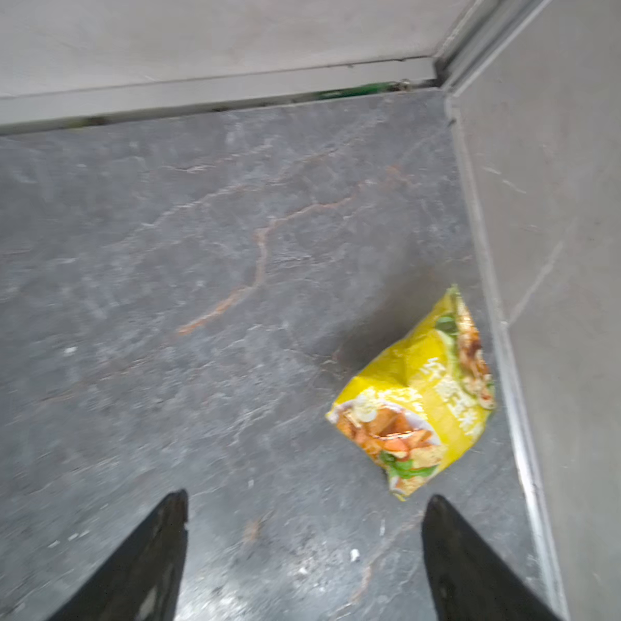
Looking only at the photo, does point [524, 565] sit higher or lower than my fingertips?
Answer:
Lower
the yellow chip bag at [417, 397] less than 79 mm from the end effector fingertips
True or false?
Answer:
False
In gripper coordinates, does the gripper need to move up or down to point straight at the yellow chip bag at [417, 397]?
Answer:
Down
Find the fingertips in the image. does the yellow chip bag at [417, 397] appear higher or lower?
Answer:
Higher
